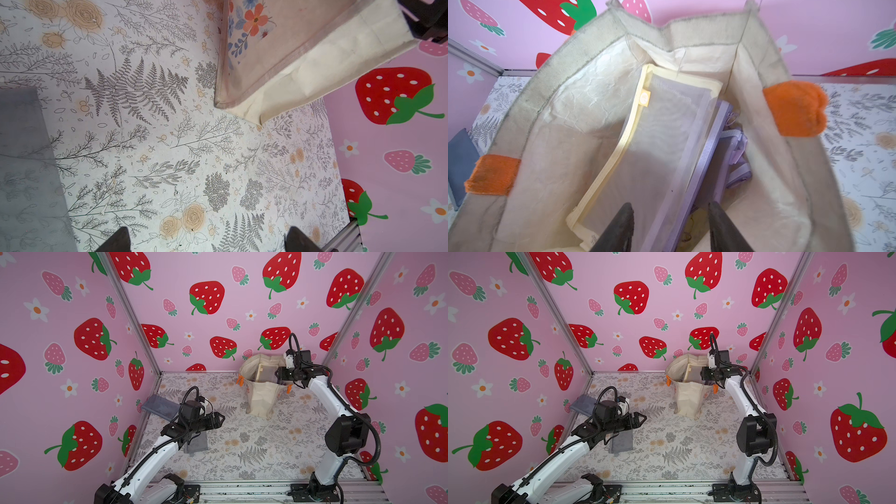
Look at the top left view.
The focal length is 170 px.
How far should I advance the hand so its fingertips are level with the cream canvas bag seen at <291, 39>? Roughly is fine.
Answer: 0.19 m ahead.
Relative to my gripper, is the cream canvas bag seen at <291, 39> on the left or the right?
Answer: It's right for the cream canvas bag seen at <291, 39>.
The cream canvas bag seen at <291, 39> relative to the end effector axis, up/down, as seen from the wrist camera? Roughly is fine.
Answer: About 0.09 m up.
